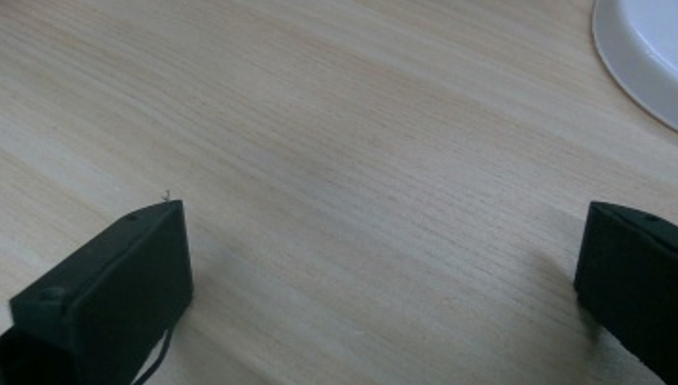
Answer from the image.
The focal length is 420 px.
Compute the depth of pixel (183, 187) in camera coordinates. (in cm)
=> roughly 11.0 centimetres
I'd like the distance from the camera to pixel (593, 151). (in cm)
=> roughly 11.3 centimetres
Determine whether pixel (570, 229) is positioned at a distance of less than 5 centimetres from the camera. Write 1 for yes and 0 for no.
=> 0
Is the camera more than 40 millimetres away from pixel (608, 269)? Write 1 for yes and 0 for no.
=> 1
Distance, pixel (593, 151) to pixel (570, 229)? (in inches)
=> roughly 1.0 inches
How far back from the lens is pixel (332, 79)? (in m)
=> roughly 0.126 metres
